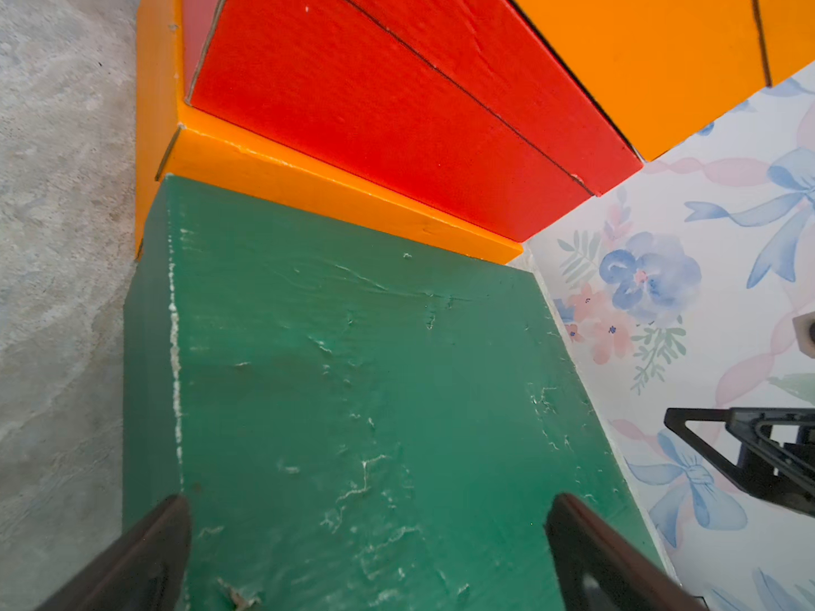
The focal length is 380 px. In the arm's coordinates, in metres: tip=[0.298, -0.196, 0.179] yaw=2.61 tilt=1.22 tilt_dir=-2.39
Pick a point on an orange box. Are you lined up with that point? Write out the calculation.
Orange box: at (192, 145)
Where the gripper would land if lowered vertically: (280, 534)
Offset right in the image ≈ -0.072 m
Offset up in the image ≈ 0.150 m
Image right, in the arm's axes = (cos(yaw), sin(yaw)) = (cos(2.61), sin(2.61)) = (-0.862, 0.507)
Image up, in the arm's axes = (-sin(yaw), cos(yaw)) = (-0.507, -0.862)
Move = offset right × image right + offset up × image up = -0.072 × (-0.862, 0.507) + 0.150 × (-0.507, -0.862) = (-0.014, -0.166) m
Goal = tip + move = (0.298, -0.196) + (-0.014, -0.166) = (0.284, -0.362) m
Distance to move = √((-0.014)² + (-0.166)²) = 0.167 m
Lined up (within 0.02 m)? 0.167 ≥ 0.02, so no
